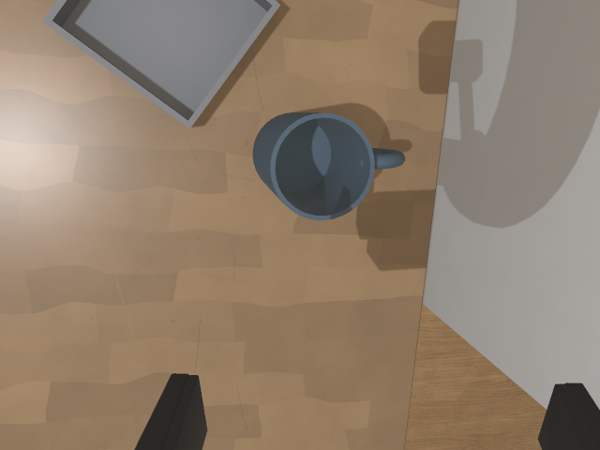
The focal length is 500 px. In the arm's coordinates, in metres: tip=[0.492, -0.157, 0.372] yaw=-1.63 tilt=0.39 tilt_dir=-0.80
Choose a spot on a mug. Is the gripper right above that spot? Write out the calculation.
Mug: pixel (319, 162)
Going straight down, the gripper lands at: (251, 201)
Error right in the picture ~ 0.056 m
Error up in the picture ~ 0.030 m
Picture right, in the arm's axes = (cos(yaw), sin(yaw)) = (cos(-1.63), sin(-1.63)) = (-0.059, -0.998)
Picture up, in the arm's axes = (-sin(yaw), cos(yaw)) = (0.998, -0.059)
Move = error right * picture right + error up * picture up = 0.056 * (-0.059, -0.998) + 0.030 * (0.998, -0.059) = (0.027, -0.058) m
Goal = tip + move = (0.492, -0.157) + (0.027, -0.058) = (0.519, -0.215) m
Length of the move = sqrt(0.027**2 + (-0.058)**2) = 0.064 m
Lined up (within 0.02 m)? 0.064 >= 0.02, so no
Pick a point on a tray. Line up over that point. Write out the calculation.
Tray: pixel (165, 44)
Going straight down, the gripper lands at: (251, 201)
Error right in the picture ~ -0.060 m
Error up in the picture ~ 0.119 m
Picture right, in the arm's axes = (cos(yaw), sin(yaw)) = (cos(-1.63), sin(-1.63)) = (-0.059, -0.998)
Picture up, in the arm's axes = (-sin(yaw), cos(yaw)) = (0.998, -0.059)
Move = error right * picture right + error up * picture up = -0.060 * (-0.059, -0.998) + 0.119 * (0.998, -0.059) = (0.122, 0.053) m
Goal = tip + move = (0.492, -0.157) + (0.122, 0.053) = (0.614, -0.104) m
Length of the move = sqrt(0.122**2 + 0.053**2) = 0.133 m
Lined up already (within 0.02 m)? 0.133 >= 0.02, so no
